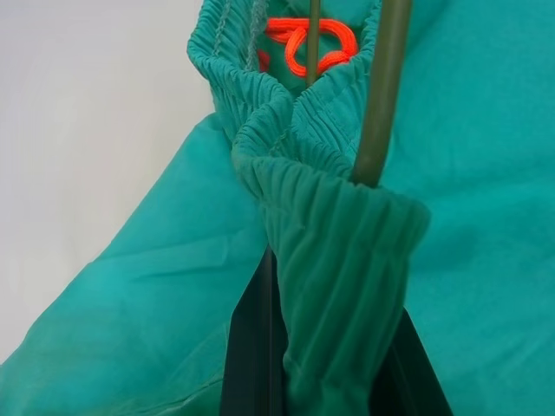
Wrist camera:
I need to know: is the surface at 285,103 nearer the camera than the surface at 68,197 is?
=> Yes.
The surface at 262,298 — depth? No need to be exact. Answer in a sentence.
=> Its depth is about 66 mm.
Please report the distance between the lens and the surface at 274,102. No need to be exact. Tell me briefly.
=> 89 mm or so.
